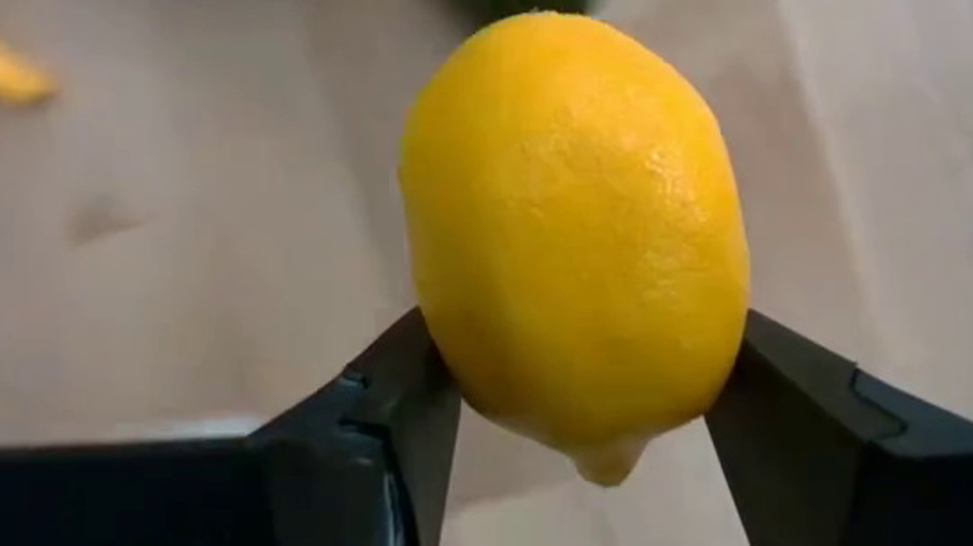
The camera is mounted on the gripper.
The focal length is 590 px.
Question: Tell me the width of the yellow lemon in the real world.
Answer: about 4.4 cm

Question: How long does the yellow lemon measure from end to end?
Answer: about 6.9 cm

